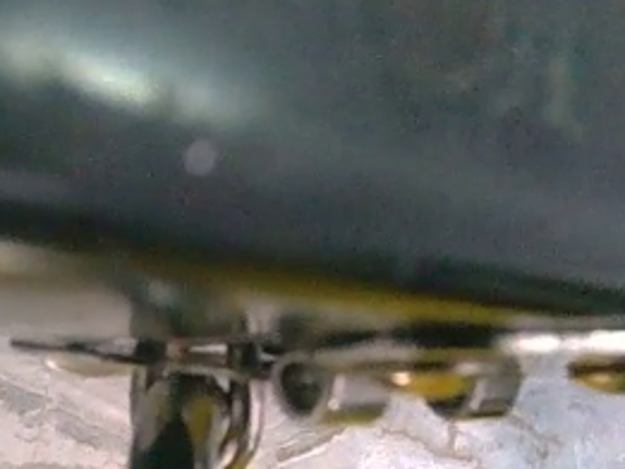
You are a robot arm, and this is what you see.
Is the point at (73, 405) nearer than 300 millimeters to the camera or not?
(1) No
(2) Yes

(2)

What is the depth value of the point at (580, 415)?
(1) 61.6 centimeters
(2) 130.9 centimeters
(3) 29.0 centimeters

(3)

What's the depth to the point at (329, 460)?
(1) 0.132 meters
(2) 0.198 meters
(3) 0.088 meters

(2)

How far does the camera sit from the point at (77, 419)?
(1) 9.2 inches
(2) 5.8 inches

(2)

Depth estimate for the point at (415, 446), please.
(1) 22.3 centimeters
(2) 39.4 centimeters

(1)

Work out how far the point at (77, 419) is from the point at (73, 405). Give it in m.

0.003 meters.

